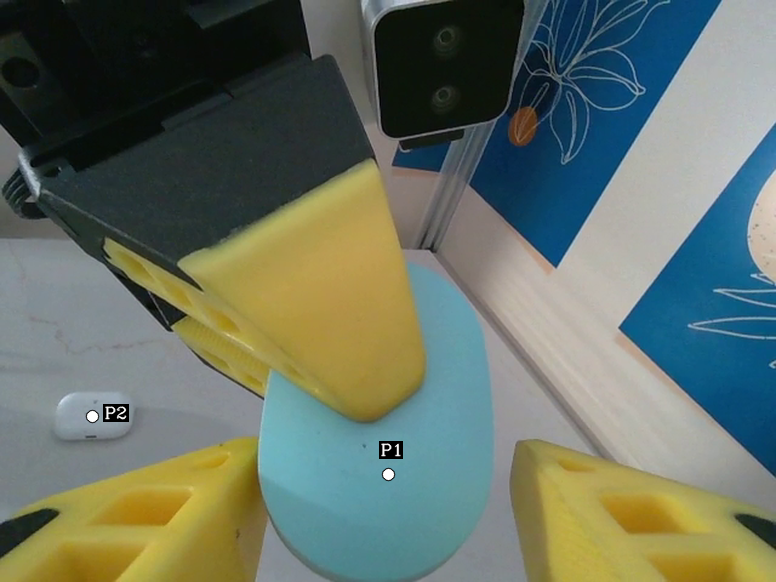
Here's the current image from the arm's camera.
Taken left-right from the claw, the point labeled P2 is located 25.6 cm left.
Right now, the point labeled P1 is 1.9 cm from the gripper tips.
